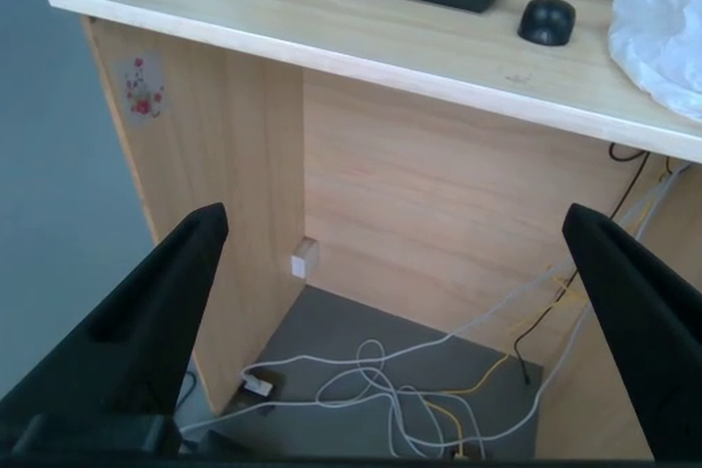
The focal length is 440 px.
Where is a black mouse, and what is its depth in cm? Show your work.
Location: (547, 23)
Endpoints: (524, 13), (571, 29)
Size in the image = sqrt((571 - 524)^2 + (29 - 13)^2) = 50 px
True size: about 4.9 cm
Distance from the camera = focal length * true size / size in the image = 440 * 4.9 / 50 = 43.1 cm
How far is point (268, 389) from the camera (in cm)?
112.2
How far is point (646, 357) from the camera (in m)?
0.093
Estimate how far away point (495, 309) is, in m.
1.122
